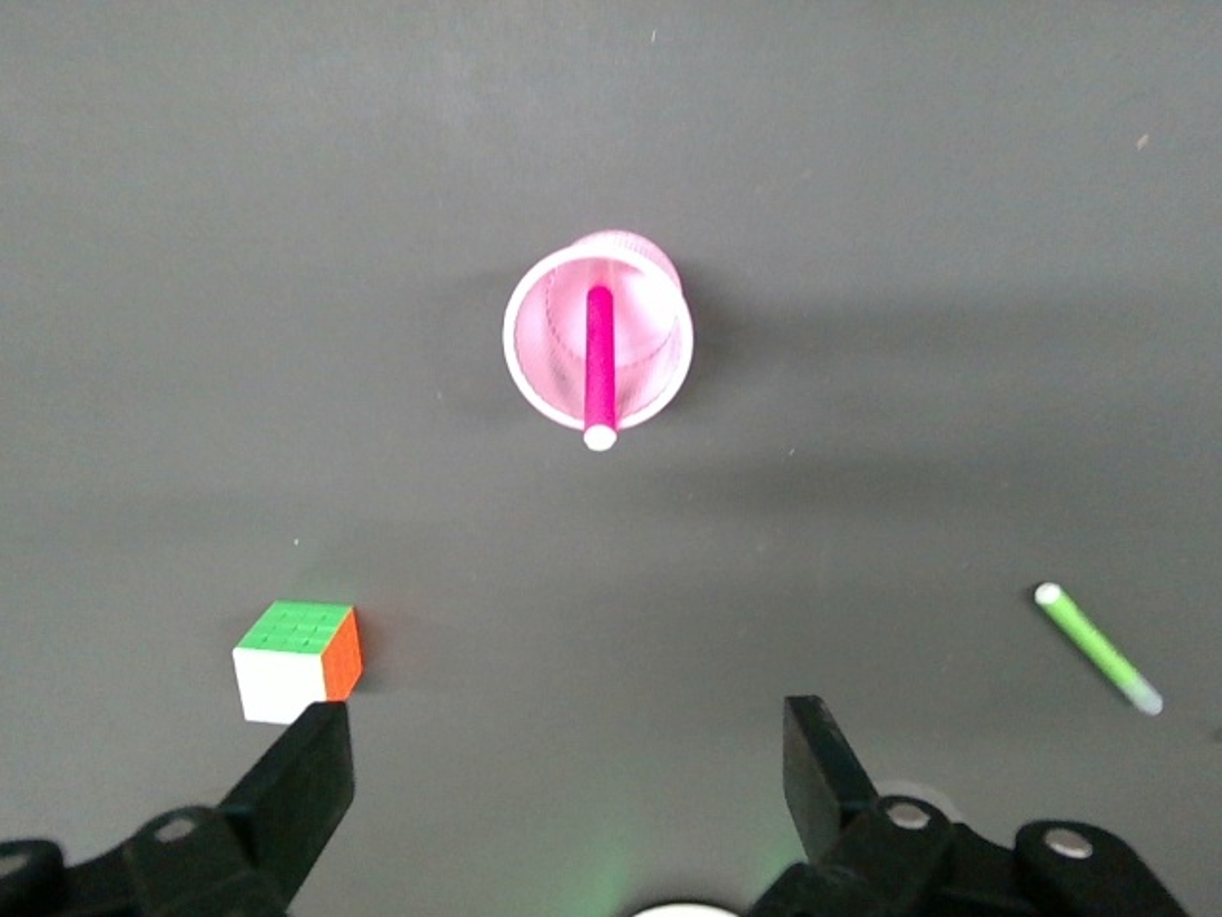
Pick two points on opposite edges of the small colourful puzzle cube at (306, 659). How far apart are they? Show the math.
Actual size ~ 8.3 cm
Edges: (235, 669), (360, 652)
Size in pixels = sqrt((360 - 235)**2 + (669 - 652)**2) = 126 px
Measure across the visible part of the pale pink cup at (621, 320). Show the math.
Actual size ~ 9.1 cm
Edges: (523, 390), (679, 280)
Size in pixels = sqrt((679 - 523)**2 + (390 - 280)**2) = 191 px
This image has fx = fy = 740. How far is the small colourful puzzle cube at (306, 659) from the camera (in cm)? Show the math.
Distance from the camera = focal length * actual size / size in pixels = 740 * 8.3 / 126 = 48.7 cm
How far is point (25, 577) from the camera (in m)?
0.545
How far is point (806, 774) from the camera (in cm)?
13.3
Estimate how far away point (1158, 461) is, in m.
0.455
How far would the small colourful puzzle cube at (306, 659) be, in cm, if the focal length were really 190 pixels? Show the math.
Distance from the camera = focal length * actual size / size in pixels = 190 * 8.3 / 126 = 12.5 cm
